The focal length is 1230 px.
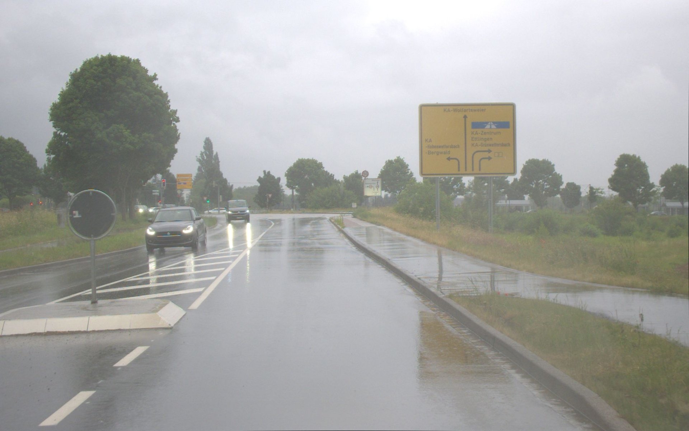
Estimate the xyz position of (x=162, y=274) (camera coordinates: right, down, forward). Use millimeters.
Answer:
(-4083, 1429, 27928)

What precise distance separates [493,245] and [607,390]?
22.6 meters

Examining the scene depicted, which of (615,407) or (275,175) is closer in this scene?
(615,407)

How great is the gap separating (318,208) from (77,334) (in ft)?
104

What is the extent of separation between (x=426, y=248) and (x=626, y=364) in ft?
117

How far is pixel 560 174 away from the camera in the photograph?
149ft

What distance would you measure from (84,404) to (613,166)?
3771 centimetres

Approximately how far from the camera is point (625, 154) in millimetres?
45013

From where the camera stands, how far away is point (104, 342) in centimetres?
1447

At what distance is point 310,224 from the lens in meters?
46.1

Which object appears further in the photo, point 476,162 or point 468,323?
point 476,162

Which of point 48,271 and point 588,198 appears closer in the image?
point 48,271

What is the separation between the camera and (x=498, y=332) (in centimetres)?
1377

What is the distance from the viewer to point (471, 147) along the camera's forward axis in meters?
45.8

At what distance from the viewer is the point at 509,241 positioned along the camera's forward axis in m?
32.4

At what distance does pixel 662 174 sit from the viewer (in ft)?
147

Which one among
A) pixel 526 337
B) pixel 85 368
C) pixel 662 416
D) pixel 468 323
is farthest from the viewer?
pixel 468 323

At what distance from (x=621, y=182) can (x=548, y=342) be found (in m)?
33.4

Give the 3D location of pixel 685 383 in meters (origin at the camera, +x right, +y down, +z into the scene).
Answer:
(2.51, 1.25, 8.99)

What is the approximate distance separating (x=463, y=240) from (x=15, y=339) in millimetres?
20377

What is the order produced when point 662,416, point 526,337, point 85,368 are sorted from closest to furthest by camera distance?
1. point 662,416
2. point 526,337
3. point 85,368

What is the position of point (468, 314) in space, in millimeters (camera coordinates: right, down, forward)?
(1633, 1320, 15844)

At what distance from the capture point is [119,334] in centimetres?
1448
